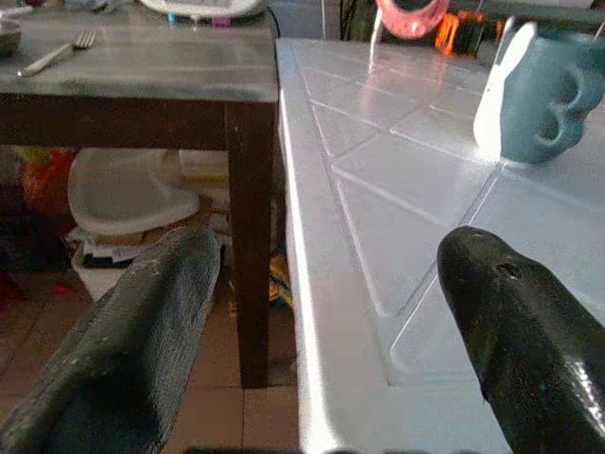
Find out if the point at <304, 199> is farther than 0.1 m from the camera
Yes.
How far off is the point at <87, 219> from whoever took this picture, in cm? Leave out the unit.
88.1
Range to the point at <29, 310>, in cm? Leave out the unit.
100.1
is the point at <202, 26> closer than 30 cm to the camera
No.
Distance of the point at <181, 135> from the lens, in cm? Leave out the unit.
48.8
